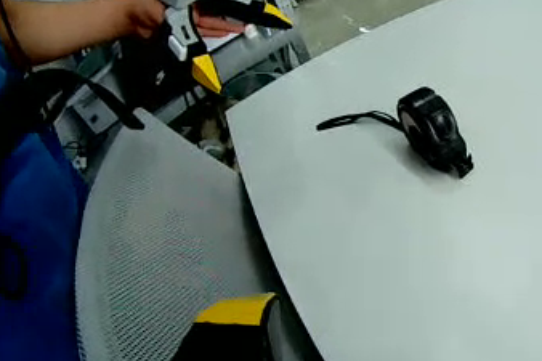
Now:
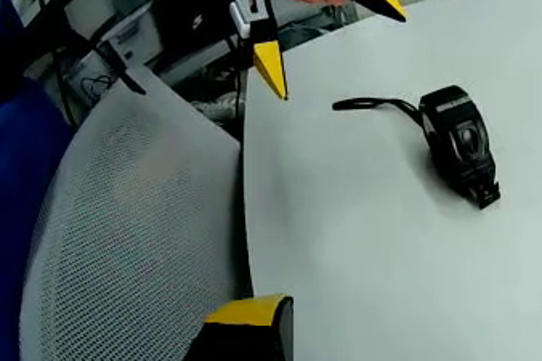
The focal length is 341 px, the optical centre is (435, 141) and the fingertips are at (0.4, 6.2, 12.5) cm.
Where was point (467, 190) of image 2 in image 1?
[447, 165]
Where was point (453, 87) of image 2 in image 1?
[422, 88]
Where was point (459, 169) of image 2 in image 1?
[438, 149]
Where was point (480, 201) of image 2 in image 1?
[459, 172]
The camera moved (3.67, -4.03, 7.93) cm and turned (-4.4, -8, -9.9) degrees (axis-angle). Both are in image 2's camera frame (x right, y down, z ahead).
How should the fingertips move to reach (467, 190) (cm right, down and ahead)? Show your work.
In image 1: (447, 165)
Lens distortion: small
Corrected for the turn = (447, 165) rotated by (4.4, 8, 9.9) degrees = (493, 145)
Shift in y = 145 - 190 = -45 px
Pixels from centre = 145 - 141 = 4 px
Depth = (focal length · move down - pixels from centre · move ahead) / shift = (341 · (-4.03) - 4 · 7.93) / (-45) = (-1374.23 - 31.72) / (-45) = -1405.95 / (-45) = 31.2 cm
Right of the camera = (x - centre x) · depth / focal length = (467 - 435) · 31.2 / 341 = 2.9 cm
Down from the camera = (y - centre y) · depth / focal length = (190 - 141) · 31.2 / 341 = 4.5 cm
From the fingertips = (right, down, depth) - fingertips = (2.9, 4.5, 31.2) - (0.4, 6.2, 12.5) = (2.5, -1.7, 18.7) cm
Would the fingertips close on that exact spot? no
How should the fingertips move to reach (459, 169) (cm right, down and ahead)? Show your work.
In image 1: (438, 149)
Lens distortion: small
Corrected for the turn = (438, 149) rotated by (4.4, 8, 9.9) degrees = (487, 127)
Shift in y = 127 - 169 = -42 px
Pixels from centre = 127 - 141 = -14 px
Depth = (focal length · move down - pixels from centre · move ahead) / shift = (341 · (-4.03) - (-14) · 7.93) / (-42) = (-1374.23 - (-111.02)) / (-42) = -1263.21 / (-42) = 30.1 cm
Right of the camera = (x - centre x) · depth / focal length = (459 - 435) · 30.1 / 341 = 2.1 cm
Down from the camera = (y - centre y) · depth / focal length = (169 - 141) · 30.1 / 341 = 2.5 cm
From the fingertips = (right, down, depth) - fingertips = (2.1, 2.5, 30.1) - (0.4, 6.2, 12.5) = (1.7, -3.7, 17.6) cm
Would the fingertips close on that exact spot? no
